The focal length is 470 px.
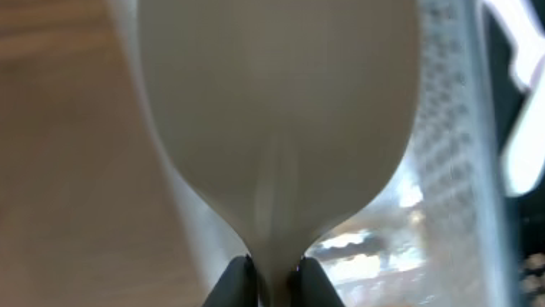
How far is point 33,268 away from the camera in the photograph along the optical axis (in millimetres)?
318

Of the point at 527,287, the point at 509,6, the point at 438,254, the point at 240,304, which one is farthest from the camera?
the point at 438,254

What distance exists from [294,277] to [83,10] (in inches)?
8.91

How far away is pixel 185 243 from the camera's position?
0.31 m

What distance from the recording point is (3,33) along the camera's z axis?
0.26 meters

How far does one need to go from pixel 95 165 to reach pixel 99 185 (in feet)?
0.04

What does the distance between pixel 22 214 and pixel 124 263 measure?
73mm

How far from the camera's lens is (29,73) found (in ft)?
0.88

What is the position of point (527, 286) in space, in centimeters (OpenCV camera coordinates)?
(14.4, 7.5, 27.0)

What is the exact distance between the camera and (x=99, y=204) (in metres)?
0.30

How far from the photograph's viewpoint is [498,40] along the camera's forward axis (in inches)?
9.95

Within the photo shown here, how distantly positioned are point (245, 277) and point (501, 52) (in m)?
0.23

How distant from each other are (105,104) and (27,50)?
0.05m

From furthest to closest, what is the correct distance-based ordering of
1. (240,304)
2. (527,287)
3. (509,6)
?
(527,287)
(509,6)
(240,304)

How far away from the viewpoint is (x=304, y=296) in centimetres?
7.5

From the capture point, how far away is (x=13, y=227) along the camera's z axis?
307 millimetres

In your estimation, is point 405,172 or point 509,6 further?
point 405,172

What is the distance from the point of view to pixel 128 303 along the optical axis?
1.075ft

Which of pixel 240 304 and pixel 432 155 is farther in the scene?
pixel 432 155

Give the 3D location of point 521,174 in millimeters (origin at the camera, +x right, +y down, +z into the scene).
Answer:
(148, 12, 280)

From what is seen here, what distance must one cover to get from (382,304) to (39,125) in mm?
250

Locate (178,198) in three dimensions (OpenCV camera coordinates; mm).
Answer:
(-60, 28, 298)
